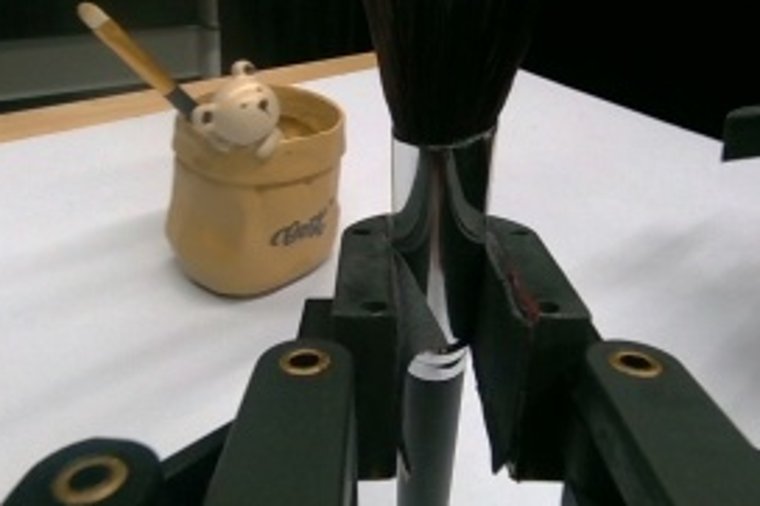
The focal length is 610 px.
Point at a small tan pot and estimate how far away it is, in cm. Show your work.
Pixel: (252, 208)
Endpoints: (173, 185), (335, 196)
Apparent size = √((335 − 173)² + (196 − 185)²) = 162 px
Actual size ≈ 7.3 cm
Distance = focal length × actual size / apparent size = 610 × 7.3 / 162 = 27.5 cm
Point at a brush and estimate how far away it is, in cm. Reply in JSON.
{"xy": [101, 23], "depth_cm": 21.7}
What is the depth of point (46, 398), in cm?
22.4
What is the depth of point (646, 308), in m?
0.31
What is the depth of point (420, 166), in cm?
8.5
